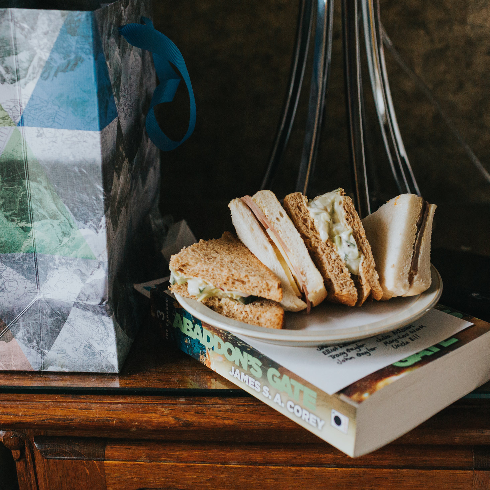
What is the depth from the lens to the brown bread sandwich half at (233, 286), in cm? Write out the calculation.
Edges: (170, 259), (283, 310)
Real span across the view ~ 9.2 cm
Span in pixels = sqrt((283 - 170)**2 + (310 - 259)**2) = 124 px
Focal length ~ 600 px
Distance = focal length * real span / span in pixels = 600 * 9.2 / 124 = 44.5 cm
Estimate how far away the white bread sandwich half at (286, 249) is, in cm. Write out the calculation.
Edges: (245, 196), (315, 305)
Real span across the view ~ 10.1 cm
Span in pixels = sqrt((315 - 245)**2 + (305 - 196)**2) = 130 px
Distance = focal length * real span / span in pixels = 600 * 10.1 / 130 = 46.6 cm
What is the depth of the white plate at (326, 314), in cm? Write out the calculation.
Edges: (186, 311), (442, 282)
Real span across the view ~ 18.6 cm
Span in pixels = sqrt((442 - 186)**2 + (311 - 282)**2) = 258 px
Distance = focal length * real span / span in pixels = 600 * 18.6 / 258 = 43.3 cm
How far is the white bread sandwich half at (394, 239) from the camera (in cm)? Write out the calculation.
Edges: (401, 194), (401, 296)
Real span across the view ~ 8.1 cm
Span in pixels = 296 - 194 = 102 px
Distance = focal length * real span / span in pixels = 600 * 8.1 / 102 = 47.6 cm
